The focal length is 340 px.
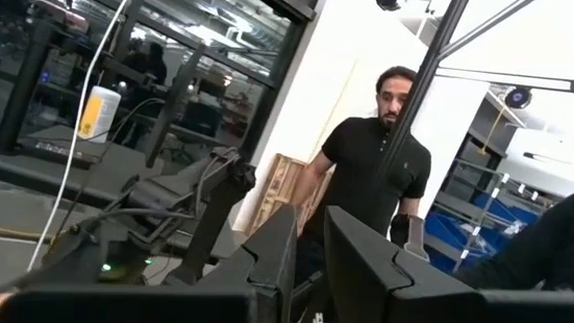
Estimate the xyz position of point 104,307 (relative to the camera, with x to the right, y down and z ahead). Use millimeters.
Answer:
(-19, 15, 35)

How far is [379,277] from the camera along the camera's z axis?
6.3cm

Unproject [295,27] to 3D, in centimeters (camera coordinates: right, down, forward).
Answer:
(9.1, -150.0, 377.1)

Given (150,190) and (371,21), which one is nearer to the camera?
(150,190)

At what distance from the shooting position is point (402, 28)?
3623mm

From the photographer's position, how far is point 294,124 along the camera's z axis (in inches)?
142.05

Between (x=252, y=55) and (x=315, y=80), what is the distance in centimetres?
77.9

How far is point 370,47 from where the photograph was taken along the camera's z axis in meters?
3.60

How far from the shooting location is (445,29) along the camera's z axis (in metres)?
0.81

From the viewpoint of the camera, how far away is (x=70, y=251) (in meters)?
0.34

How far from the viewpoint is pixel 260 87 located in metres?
3.88

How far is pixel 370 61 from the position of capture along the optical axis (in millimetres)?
3620

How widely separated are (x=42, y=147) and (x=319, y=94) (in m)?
2.88

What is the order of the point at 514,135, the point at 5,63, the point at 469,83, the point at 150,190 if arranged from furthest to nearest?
the point at 514,135, the point at 469,83, the point at 5,63, the point at 150,190

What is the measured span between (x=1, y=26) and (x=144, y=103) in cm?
126.0

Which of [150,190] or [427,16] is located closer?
[150,190]

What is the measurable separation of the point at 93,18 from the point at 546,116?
5.14 metres

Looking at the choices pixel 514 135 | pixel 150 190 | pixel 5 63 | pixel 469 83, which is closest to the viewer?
pixel 150 190

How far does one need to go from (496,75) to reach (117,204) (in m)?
3.23

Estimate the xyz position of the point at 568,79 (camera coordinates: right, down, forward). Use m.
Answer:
(1.961, -0.571, 2.385)

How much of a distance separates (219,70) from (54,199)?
3.00 metres

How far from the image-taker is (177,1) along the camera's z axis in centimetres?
332.0
